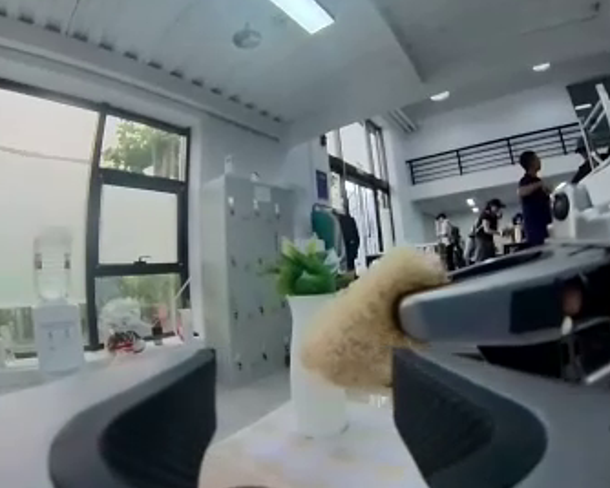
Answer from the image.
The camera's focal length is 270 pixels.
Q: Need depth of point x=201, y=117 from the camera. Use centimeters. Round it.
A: 269
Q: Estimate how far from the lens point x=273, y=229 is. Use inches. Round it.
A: 107
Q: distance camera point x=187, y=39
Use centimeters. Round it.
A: 182
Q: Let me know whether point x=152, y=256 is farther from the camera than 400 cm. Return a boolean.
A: False
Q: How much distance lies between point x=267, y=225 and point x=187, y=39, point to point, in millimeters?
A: 1834
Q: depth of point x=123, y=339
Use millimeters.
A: 1974
